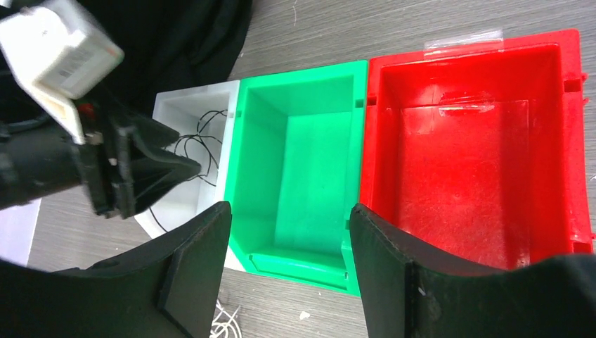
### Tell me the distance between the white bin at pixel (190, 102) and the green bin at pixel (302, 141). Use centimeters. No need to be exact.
Around 13 cm.

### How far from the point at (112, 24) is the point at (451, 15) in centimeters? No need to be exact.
I get 34 cm.

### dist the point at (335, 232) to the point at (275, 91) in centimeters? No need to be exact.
About 14 cm, straight-line.

